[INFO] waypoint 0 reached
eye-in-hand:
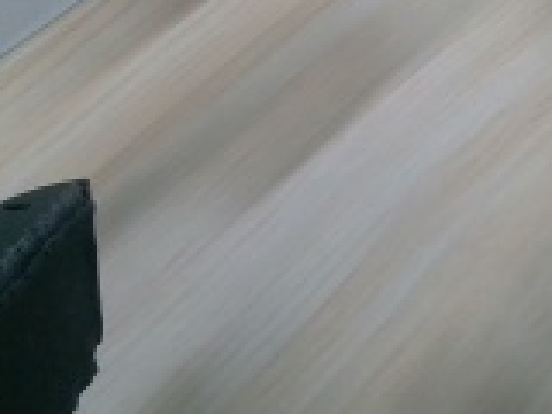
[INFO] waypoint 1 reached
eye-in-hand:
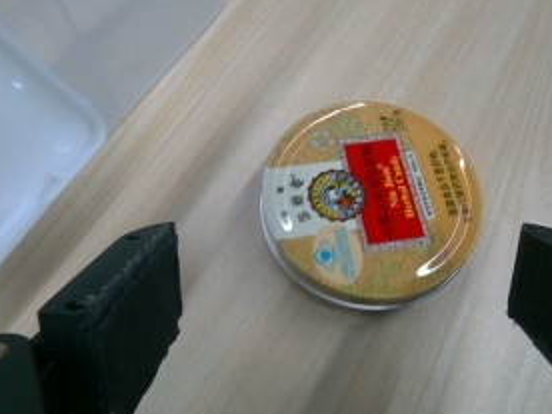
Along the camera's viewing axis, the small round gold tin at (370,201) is 5.3in out.
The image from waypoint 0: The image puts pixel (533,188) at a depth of 5.6in.
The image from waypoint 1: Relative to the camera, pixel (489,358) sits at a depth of 5.4in.
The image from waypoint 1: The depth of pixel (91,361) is 2.5in.
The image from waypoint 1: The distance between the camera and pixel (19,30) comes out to 7.9in.
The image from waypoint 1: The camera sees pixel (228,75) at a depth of 7.4in.
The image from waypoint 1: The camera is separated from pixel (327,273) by 4.9in.
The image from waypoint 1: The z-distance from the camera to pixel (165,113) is 7.1in.
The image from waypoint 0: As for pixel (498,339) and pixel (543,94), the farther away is pixel (543,94).
